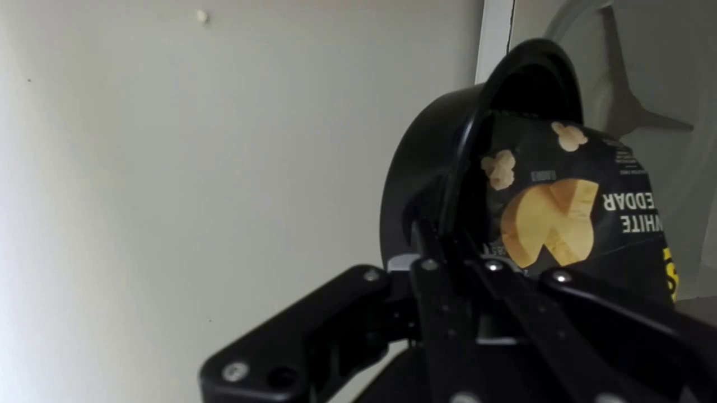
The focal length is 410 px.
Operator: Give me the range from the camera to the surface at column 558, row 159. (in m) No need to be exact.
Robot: 0.19 m
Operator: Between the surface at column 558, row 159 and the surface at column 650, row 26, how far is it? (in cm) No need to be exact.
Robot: 36 cm
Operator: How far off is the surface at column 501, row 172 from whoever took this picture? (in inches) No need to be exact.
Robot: 7 in
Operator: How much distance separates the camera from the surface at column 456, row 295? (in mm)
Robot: 105 mm
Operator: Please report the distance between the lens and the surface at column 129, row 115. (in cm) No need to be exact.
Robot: 31 cm
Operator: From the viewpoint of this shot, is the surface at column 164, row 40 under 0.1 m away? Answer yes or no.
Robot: No
